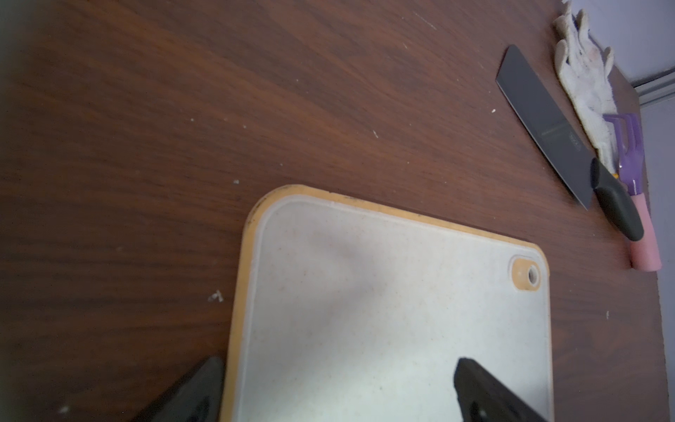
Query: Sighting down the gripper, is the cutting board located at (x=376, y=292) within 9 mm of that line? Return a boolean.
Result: false
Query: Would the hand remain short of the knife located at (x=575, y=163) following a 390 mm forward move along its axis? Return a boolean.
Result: false
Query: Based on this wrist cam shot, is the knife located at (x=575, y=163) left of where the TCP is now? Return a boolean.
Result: false
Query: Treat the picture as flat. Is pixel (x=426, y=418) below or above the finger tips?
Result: below
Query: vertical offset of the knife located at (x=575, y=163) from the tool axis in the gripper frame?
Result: 1.0 in up
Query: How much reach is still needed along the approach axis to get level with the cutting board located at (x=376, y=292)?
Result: approximately 1.5 in
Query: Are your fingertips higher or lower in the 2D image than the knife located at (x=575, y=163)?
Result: lower
